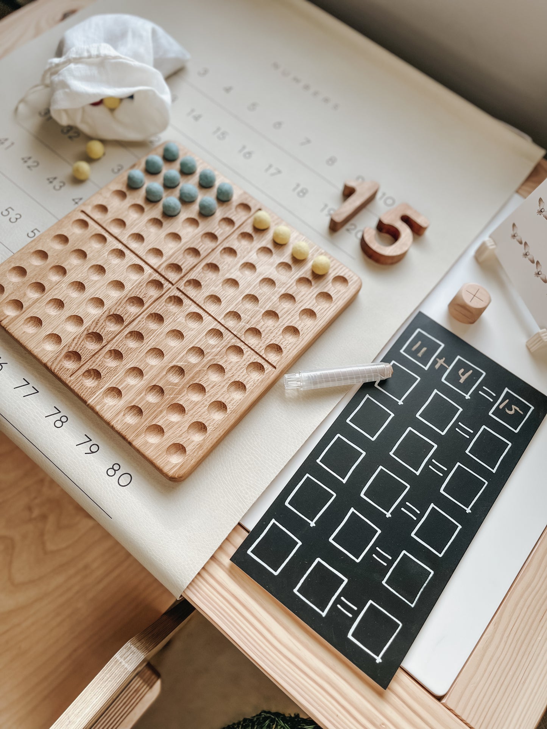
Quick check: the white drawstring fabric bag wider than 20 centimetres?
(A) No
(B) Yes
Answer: A
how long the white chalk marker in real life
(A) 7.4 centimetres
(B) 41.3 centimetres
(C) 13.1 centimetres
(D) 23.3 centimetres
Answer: A
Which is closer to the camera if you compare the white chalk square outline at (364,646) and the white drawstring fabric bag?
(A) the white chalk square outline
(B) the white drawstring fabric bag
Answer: A
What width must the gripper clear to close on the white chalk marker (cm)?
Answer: 1.1 centimetres
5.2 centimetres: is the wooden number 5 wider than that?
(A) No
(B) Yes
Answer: A
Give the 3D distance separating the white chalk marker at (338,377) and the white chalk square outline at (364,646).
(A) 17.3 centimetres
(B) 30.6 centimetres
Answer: A
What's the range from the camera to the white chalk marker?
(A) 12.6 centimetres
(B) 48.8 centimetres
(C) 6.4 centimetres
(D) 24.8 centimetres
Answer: B
